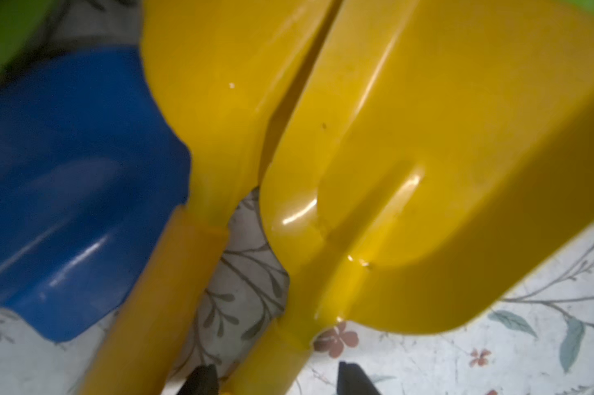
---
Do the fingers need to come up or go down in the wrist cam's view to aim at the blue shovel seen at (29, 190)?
Up
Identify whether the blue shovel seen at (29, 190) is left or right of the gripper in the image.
Left
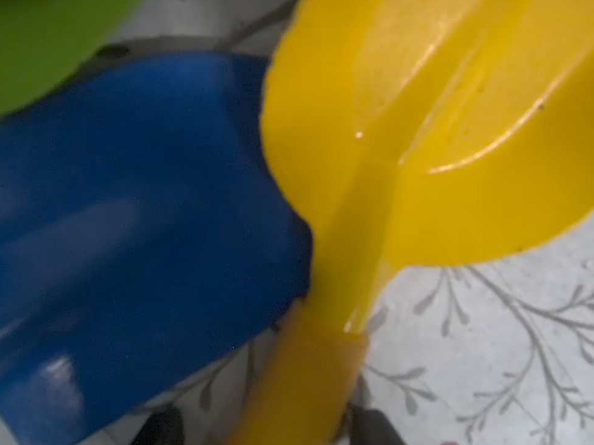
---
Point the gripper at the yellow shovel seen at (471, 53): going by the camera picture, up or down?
Up
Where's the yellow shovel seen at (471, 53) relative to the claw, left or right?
Right
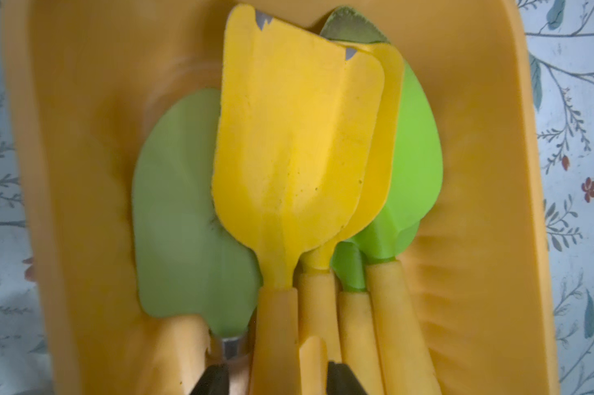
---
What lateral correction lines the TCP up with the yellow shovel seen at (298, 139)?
0.4 inches right
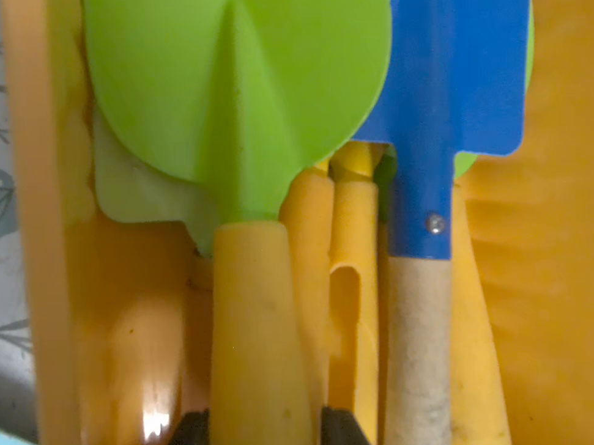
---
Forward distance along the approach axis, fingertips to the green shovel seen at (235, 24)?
1.4 inches
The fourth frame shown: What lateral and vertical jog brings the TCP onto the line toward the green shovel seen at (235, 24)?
0.2 inches left, 3.1 inches up
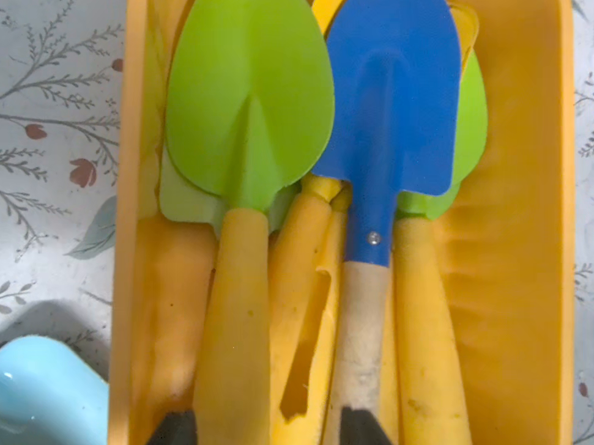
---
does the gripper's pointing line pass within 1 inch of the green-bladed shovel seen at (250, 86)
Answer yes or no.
No
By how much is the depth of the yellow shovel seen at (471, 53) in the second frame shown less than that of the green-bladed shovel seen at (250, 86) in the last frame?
3.8 inches
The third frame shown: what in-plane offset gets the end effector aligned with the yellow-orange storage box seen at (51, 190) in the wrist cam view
2.1 inches left, 2.6 inches up
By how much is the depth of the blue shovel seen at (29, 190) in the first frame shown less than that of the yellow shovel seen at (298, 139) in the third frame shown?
1.5 inches
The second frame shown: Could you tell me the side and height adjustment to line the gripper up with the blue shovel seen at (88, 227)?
1.3 inches left, 1.9 inches up
